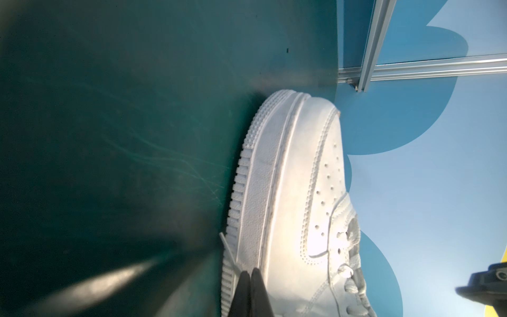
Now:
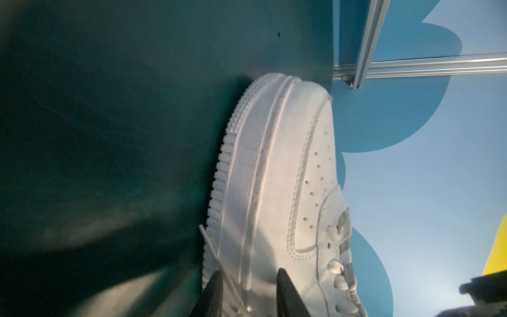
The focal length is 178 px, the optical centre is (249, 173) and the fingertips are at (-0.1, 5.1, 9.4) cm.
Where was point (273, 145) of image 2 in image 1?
[286, 159]
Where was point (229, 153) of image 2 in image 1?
[246, 166]
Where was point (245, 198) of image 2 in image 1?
[261, 208]
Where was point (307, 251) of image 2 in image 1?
[319, 257]
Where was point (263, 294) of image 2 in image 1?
[279, 296]
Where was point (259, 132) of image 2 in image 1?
[273, 147]
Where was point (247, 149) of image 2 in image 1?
[263, 163]
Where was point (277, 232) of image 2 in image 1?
[291, 239]
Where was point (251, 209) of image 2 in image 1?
[267, 218]
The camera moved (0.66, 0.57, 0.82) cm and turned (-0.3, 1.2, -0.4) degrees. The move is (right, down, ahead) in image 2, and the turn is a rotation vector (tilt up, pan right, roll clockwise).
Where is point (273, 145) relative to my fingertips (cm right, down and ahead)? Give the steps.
In image 1: (286, 159)
Lens distortion: small, but non-square pixels can throw off triangulation
Depth by eye ≈ 8.7 cm
Right of the camera = (x - centre x) * depth / focal length = (273 - 249) * 8.7 / 178 = 1.2 cm
Down from the camera = (y - centre y) * depth / focal length = (145 - 173) * 8.7 / 178 = -1.4 cm
From the fingertips = (right, down, depth) - fingertips = (1.2, -1.4, 8.7) - (-0.1, 5.1, 9.4) = (1.3, -6.5, -0.7) cm
Would the fingertips close on that exact spot? no
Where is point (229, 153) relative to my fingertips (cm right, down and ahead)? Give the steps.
In image 1: (246, 166)
Lens distortion: small
With the camera's turn undone = (246, 166) rotated by (0.3, -1.2, 0.4) degrees = (242, 165)
Parallax in x = 242 - 229 = 13 px
Pixels from centre = 242 - 249 = -7 px
Depth = (focal length * move right - pixels from centre * move ahead) / parallax = (178 * 0.66 - (-7) * 0.82) / 13 = (117.48 - (-5.74)) / 13 = 123.22 / 13 = 9.5 cm
Right of the camera = (x - centre x) * depth / focal length = (229 - 249) * 9.5 / 178 = -1.1 cm
Down from the camera = (y - centre y) * depth / focal length = (153 - 173) * 9.5 / 178 = -1.1 cm
From the fingertips = (right, down, depth) - fingertips = (-1.1, -1.1, 9.5) - (-0.1, 5.1, 9.4) = (-1.0, -6.2, 0.1) cm
Would the fingertips close on that exact spot? no
